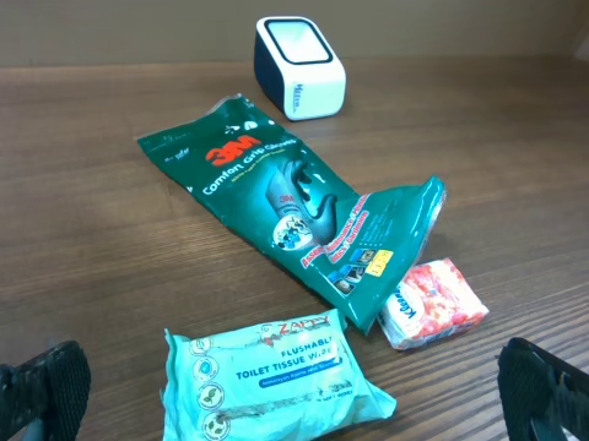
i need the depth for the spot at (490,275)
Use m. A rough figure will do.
Estimated at 0.35 meters.

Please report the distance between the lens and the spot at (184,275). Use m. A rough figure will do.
Looks like 0.30 meters.

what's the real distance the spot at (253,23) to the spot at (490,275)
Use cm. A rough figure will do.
Just about 48 centimeters.

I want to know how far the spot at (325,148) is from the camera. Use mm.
Roughly 465 millimeters from the viewpoint.

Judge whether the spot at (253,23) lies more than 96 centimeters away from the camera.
no

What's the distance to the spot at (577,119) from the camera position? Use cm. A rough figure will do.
It's 63 centimeters away.

